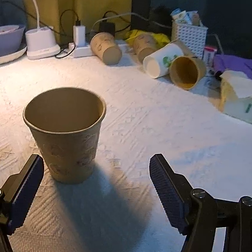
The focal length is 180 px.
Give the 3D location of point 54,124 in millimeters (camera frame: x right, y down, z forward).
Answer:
(-76, -1, 185)

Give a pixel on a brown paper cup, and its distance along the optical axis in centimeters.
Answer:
[66, 136], 12.9 centimeters

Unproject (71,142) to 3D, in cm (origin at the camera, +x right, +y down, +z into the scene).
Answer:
(-4.2, 1.3, 13.5)

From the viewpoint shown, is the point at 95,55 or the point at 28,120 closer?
the point at 28,120

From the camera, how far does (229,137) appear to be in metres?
0.262

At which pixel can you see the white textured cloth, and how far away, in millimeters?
(158, 127), 271 millimeters

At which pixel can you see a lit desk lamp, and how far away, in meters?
(39, 41), 0.458 meters

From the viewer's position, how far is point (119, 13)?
49.2 cm

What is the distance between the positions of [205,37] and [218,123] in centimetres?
32.0

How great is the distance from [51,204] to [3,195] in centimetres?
10.6

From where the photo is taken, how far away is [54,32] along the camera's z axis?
48.3cm

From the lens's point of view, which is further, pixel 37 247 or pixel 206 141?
pixel 206 141

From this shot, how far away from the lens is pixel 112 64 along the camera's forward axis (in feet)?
1.470

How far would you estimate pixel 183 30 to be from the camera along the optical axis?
455mm

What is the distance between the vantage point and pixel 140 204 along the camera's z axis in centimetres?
17.5

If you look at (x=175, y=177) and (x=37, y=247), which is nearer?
(x=175, y=177)

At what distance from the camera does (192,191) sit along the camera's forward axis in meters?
0.083

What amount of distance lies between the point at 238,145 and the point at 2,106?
1.319 ft

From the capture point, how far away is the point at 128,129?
0.865 feet

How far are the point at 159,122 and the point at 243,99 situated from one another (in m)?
0.163
